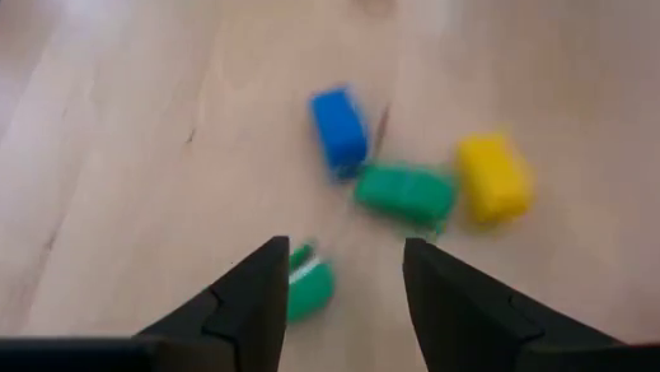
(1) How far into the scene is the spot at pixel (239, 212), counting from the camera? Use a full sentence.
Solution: The spot at pixel (239, 212) sits 7.1 inches from the camera.
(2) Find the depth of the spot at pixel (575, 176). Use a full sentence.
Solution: The photo places the spot at pixel (575, 176) at a depth of 7.2 inches.
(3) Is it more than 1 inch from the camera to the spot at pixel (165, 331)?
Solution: Yes.
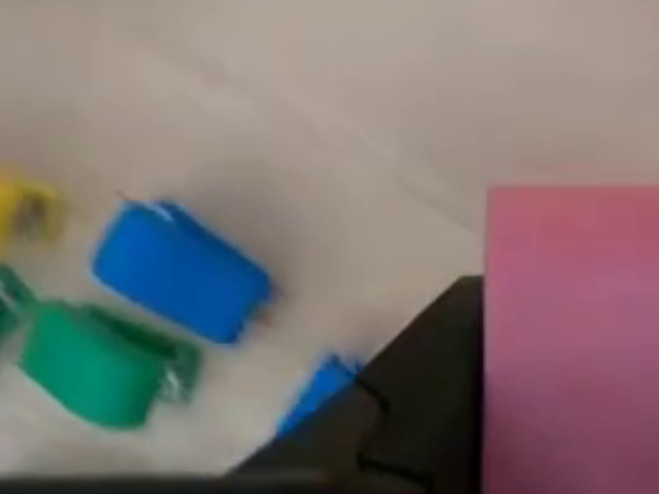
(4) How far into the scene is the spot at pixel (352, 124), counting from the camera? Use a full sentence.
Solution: The spot at pixel (352, 124) sits 8.0 inches from the camera.
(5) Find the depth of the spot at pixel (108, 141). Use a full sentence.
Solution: The photo places the spot at pixel (108, 141) at a depth of 8.8 inches.
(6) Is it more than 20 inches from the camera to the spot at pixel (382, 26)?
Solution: No.
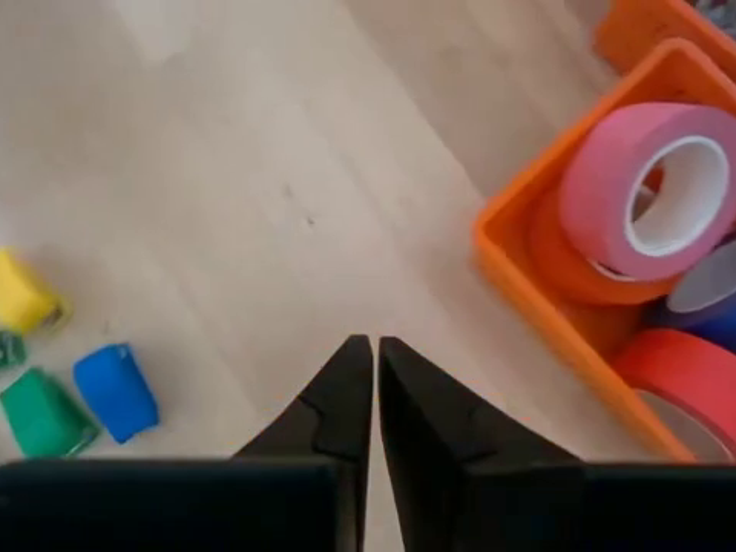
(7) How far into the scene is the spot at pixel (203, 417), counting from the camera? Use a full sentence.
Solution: The spot at pixel (203, 417) sits 8.3 inches from the camera.
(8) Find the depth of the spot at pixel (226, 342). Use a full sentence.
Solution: The photo places the spot at pixel (226, 342) at a depth of 8.5 inches.
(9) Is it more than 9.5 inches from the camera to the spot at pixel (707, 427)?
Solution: No.
